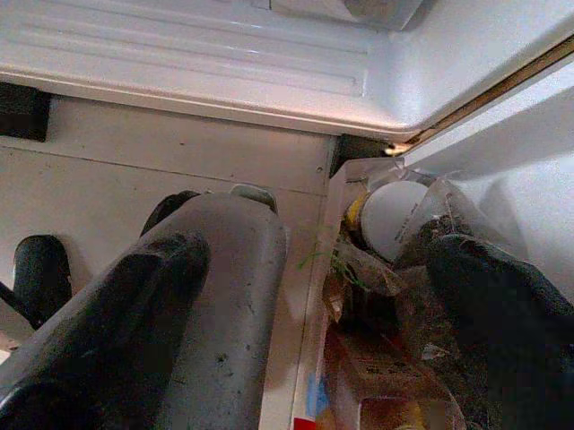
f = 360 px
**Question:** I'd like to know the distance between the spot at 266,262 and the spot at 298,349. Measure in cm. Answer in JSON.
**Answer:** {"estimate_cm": 45}

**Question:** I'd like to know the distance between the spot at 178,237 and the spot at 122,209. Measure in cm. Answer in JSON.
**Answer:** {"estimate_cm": 49}

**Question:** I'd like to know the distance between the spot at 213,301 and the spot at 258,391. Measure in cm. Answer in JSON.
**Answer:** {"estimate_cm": 3}

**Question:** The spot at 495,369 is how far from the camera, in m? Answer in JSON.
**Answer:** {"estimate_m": 0.07}

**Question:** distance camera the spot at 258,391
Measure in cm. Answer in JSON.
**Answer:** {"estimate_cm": 10}

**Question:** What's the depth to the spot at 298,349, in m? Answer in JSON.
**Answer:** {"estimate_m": 0.54}

